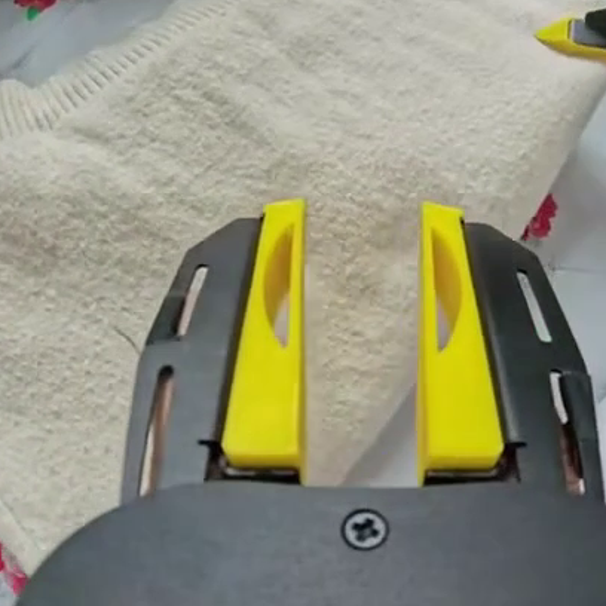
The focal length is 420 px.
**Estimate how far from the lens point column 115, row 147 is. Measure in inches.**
approx. 9.2 in

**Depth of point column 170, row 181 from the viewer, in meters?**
approx. 0.239 m

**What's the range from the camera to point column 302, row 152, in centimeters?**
approx. 24.4 cm

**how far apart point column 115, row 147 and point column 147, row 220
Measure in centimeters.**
approx. 5.2 cm

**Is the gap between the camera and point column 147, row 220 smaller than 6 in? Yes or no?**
no

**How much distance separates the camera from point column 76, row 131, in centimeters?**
approx. 23.1 cm

